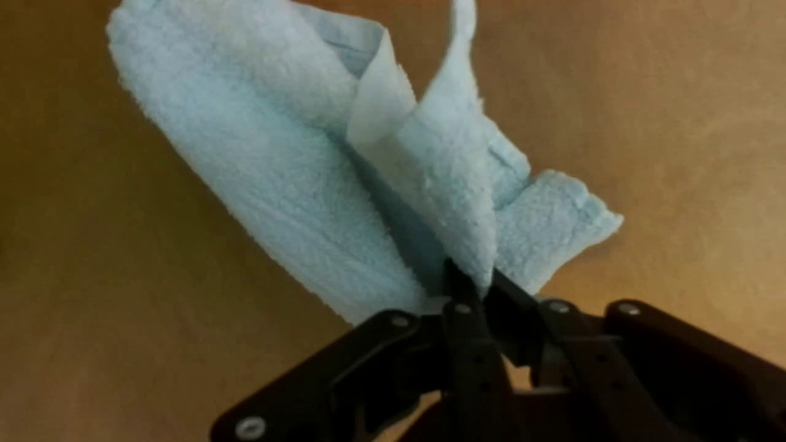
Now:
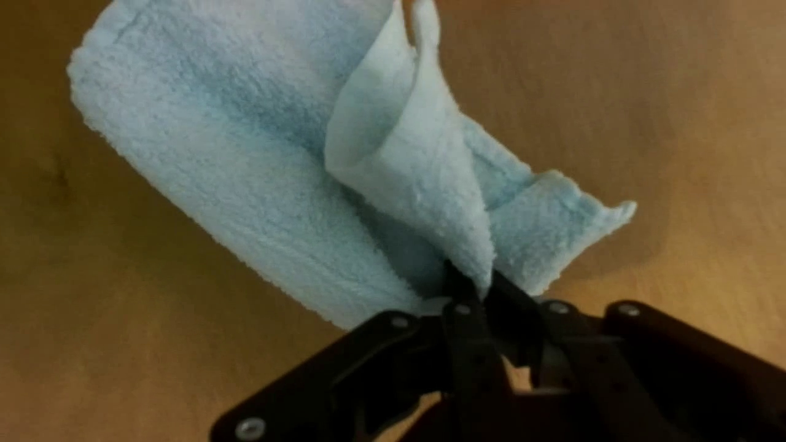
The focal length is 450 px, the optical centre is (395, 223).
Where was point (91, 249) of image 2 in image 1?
[19, 297]
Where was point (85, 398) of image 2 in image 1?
out of view
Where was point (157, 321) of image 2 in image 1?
[86, 369]
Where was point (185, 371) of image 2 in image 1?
[113, 419]
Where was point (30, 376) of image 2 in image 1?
out of view
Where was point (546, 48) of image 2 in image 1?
hidden
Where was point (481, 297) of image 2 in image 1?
on the gripper
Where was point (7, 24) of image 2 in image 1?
out of view
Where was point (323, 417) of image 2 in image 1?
on the gripper
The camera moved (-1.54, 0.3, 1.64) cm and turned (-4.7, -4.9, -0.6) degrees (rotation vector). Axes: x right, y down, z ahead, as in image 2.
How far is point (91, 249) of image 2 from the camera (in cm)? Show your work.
Match in image 1: (19, 297)
Lens distortion: small
Without the rotation = (19, 297) rotated by (4.7, 4.9, 0.6) degrees = (83, 253)
Shift in x = 83 - 91 = -8 px, too small to triangulate
Estimated depth ≈ 22.8 cm
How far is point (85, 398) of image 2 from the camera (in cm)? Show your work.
Match in image 1: out of view, so can't triangulate
Estimated depth ≈ 23.7 cm
